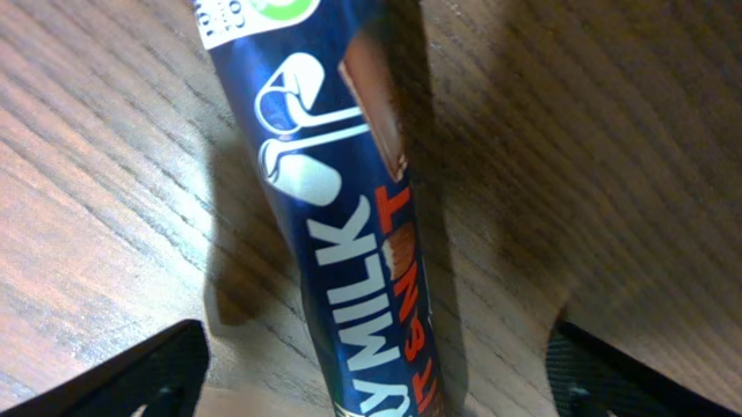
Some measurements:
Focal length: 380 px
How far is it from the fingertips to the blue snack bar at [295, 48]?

~7 centimeters

